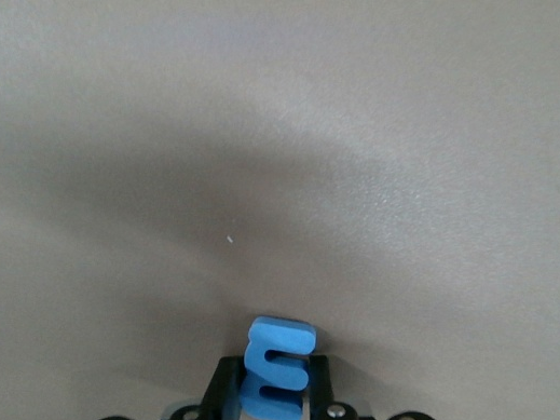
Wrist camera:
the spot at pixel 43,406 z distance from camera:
152 mm
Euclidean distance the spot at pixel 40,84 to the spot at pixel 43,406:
113 mm
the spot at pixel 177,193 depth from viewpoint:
144 mm
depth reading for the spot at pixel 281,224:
145 mm
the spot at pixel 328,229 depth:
144 mm
